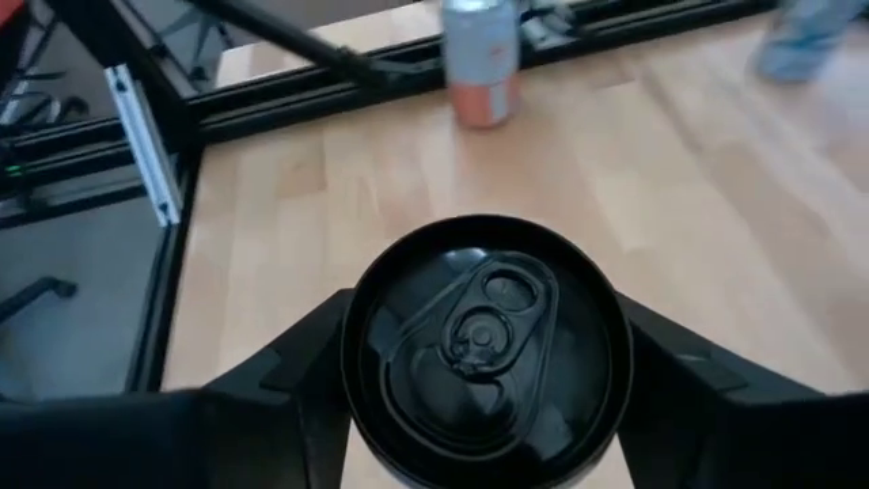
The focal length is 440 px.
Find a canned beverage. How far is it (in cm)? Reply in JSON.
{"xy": [481, 21], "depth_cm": 35.4}
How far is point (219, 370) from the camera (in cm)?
34.1
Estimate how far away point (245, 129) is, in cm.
49.3
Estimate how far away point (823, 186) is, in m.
0.349
